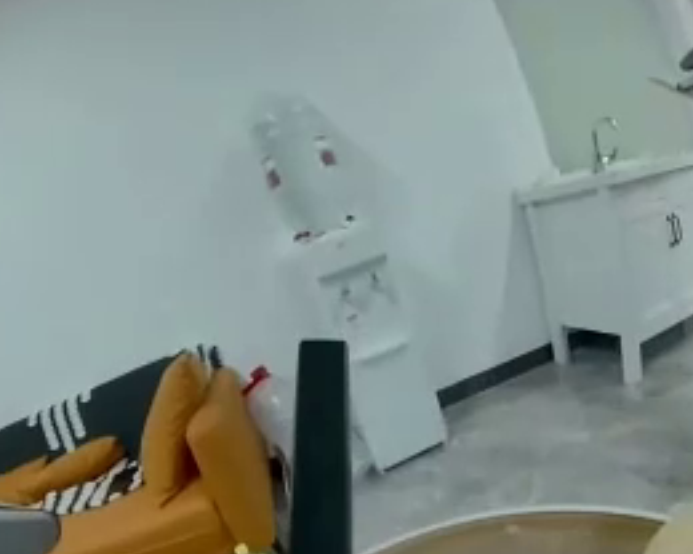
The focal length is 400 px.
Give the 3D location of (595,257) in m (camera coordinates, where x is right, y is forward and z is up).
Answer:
(0.980, 1.512, 0.114)

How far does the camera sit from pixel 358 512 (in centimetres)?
116.7

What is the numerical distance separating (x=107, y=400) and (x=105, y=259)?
1.837ft

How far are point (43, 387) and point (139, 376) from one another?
45.3cm

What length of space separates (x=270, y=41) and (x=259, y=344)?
1.23m

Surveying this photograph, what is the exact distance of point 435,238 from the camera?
1.73 metres

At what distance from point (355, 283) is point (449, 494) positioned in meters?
0.75

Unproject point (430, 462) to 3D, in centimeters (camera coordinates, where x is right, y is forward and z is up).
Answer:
(31.8, 135.1, -66.0)

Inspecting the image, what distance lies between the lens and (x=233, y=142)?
155.3 centimetres

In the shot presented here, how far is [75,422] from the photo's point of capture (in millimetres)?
1352

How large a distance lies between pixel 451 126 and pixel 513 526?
5.446 feet

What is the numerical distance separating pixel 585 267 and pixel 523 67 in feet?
3.57

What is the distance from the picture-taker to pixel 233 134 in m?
1.55

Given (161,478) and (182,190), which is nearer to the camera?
(161,478)

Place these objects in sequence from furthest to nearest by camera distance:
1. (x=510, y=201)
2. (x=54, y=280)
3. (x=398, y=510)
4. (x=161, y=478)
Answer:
(x=510, y=201), (x=54, y=280), (x=398, y=510), (x=161, y=478)

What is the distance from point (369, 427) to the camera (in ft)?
4.42

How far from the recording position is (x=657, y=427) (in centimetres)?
113.2

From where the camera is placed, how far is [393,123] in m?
1.69

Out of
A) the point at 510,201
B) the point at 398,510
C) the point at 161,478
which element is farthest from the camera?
the point at 510,201

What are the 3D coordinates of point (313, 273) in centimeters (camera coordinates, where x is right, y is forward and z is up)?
(-10.6, 131.3, 1.5)

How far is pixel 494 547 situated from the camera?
39.8 cm

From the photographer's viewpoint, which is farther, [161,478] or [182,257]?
[182,257]

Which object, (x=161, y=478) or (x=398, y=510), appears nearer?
(x=161, y=478)
